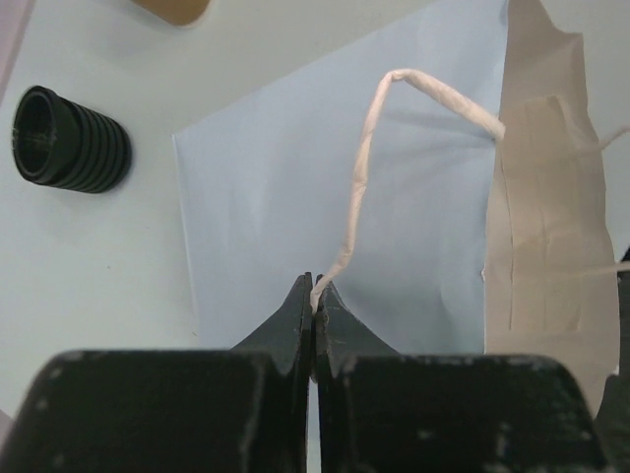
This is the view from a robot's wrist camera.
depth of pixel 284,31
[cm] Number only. 39.0
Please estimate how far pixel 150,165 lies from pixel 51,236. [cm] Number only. 16.8
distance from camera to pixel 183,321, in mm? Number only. 428
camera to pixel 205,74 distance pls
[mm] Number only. 414
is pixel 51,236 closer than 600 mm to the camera Yes.
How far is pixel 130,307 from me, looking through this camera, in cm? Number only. 44.6
